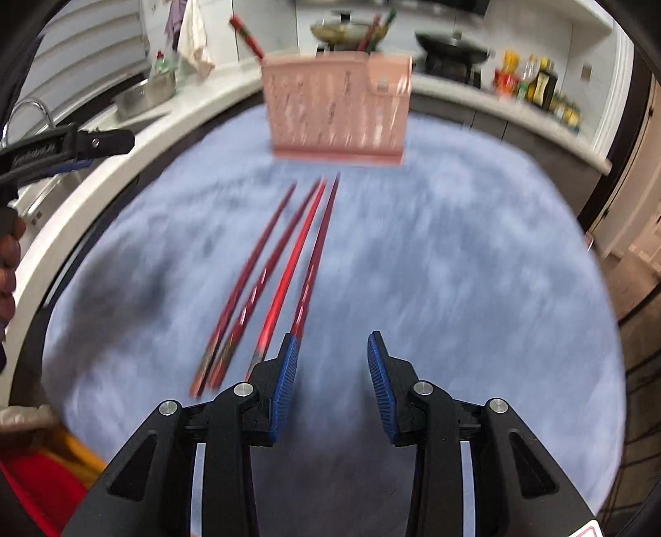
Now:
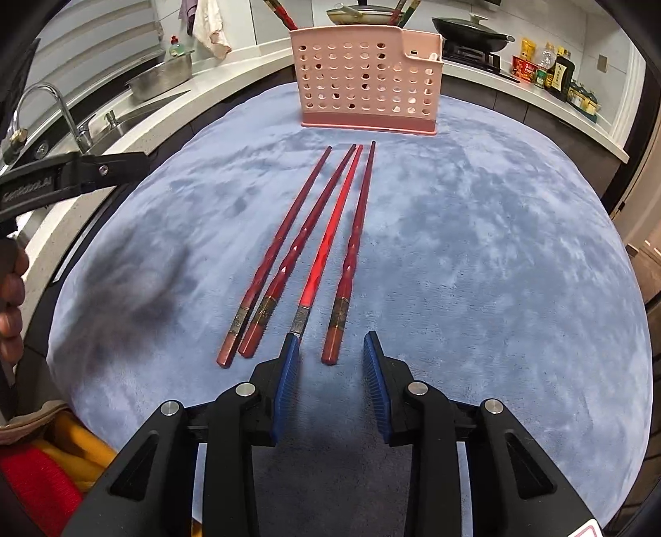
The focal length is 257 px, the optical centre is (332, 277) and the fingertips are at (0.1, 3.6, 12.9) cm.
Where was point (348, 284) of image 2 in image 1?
[299, 330]
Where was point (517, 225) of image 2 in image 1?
[476, 258]
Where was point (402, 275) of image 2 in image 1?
[349, 320]
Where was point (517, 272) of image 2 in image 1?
[469, 311]
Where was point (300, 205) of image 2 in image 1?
[263, 246]
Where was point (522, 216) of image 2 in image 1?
[482, 248]
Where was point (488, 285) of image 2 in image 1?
[436, 327]
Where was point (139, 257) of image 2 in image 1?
[121, 292]
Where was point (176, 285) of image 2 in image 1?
[153, 323]
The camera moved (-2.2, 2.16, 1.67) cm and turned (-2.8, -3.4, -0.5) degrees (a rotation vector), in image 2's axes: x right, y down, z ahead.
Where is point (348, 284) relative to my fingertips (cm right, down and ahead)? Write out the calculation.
In image 1: (299, 330)
Lens distortion: small
With the camera's turn undone = (299, 330) rotated by (2.8, 3.4, 0.5) degrees = (314, 317)
Disparity in x = 314 − 348 = -34 px
Pixels from centre = 314 − 332 = -18 px
Depth = (focal length × move right − pixels from centre × move ahead) ÷ disparity = (257 × (-2.2) − (-18) × 1.67) ÷ (-34) = (-565.4 − (-30.06)) ÷ (-34) = -535.34 ÷ (-34) = 15.7 cm
Right of the camera = (x − centre x) × depth ÷ focal length = (348 − 332) × 15.7 ÷ 257 = 1.0 cm
Down from the camera = (y − centre y) × depth ÷ focal length = (284 − 277) × 15.7 ÷ 257 = 0.4 cm
Offset = (right, down, depth) − fingertips = (1.0, 0.4, 15.7) − (0.1, 3.6, 12.9) = (0.9, -3.2, 2.8) cm
Between the fingers? no
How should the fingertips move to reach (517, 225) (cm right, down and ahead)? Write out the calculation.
In image 1: (476, 258)
Lens distortion: too large to triangulate
Depth ≈ 17.9 cm
Right of the camera ≈ 16.3 cm
Down from the camera ≈ -4.6 cm
Offset = (right, down, depth) − fingertips = (16.3, -4.6, 17.9) − (0.1, 3.6, 12.9) = (16.2, -8.2, 5.0) cm
Between the fingers? no
